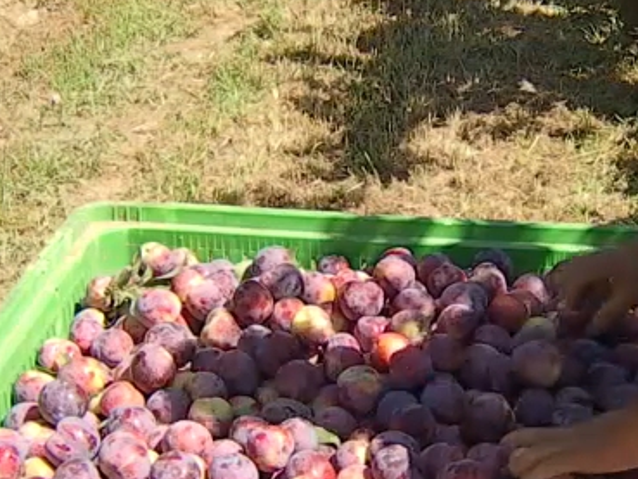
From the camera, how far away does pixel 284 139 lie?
3953 mm

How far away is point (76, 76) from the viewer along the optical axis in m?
4.32

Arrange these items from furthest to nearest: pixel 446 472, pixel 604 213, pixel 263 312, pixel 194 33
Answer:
pixel 194 33 > pixel 604 213 > pixel 263 312 > pixel 446 472

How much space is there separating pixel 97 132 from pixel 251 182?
1.88 ft

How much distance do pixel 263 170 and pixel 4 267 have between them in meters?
0.78

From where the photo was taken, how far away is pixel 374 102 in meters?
4.13

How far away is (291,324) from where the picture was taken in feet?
7.32

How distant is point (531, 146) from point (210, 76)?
1.13m

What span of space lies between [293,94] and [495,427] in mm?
2361

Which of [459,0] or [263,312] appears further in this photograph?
[459,0]

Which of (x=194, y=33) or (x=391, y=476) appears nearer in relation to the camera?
(x=391, y=476)

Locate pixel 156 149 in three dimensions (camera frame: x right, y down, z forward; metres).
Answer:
(-0.47, -0.26, 3.91)

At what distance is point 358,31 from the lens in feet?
15.3

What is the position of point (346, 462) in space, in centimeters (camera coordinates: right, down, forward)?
(4, 32, 196)

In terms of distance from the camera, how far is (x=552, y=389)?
2073mm

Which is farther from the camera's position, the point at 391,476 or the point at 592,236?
the point at 592,236

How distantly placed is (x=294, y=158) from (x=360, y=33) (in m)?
0.94

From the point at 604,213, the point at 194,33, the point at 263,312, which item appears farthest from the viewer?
the point at 194,33

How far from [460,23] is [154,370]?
2816 millimetres

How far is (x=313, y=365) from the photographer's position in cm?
217

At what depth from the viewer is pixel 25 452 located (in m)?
2.01

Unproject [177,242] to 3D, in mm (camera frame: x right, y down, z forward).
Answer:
(-254, 6, 2447)

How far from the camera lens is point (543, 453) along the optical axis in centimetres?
173
